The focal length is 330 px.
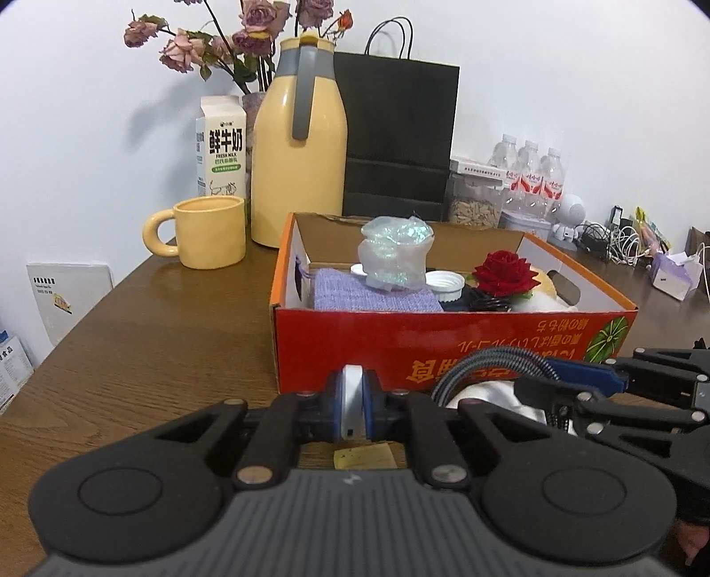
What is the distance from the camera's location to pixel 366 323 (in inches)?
7.54

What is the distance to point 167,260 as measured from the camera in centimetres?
41.0

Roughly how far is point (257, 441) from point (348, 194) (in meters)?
0.548

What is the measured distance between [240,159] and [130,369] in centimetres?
40.2

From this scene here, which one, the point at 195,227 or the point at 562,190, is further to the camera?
the point at 562,190

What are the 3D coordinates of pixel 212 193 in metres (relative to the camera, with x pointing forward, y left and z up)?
(0.496, 0.232, 0.171)

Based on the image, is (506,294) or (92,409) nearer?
(92,409)

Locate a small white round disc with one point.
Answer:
(352,386)

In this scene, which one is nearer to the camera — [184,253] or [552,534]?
[552,534]

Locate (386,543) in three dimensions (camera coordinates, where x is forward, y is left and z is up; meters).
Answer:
(0.041, -0.005, -0.039)

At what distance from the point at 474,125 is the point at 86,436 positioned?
796 millimetres

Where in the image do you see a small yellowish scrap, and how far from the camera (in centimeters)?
(364, 457), 16.9 centimeters

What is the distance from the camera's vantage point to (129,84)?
0.526 m

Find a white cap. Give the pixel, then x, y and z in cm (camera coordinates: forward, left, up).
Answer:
(444, 282), at (30.2, -8.6, 1.3)

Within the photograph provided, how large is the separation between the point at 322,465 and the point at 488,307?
188mm

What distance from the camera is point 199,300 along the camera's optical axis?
32.3cm

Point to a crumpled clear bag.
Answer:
(394,253)

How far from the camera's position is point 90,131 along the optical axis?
56.1 cm

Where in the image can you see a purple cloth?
(368, 295)

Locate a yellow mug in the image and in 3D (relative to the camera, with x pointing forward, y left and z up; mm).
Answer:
(208, 231), at (370, 174, 80)

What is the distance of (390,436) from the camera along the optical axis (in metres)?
0.096

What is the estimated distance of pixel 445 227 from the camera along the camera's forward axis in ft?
1.342

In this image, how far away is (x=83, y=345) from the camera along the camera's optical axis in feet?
0.759
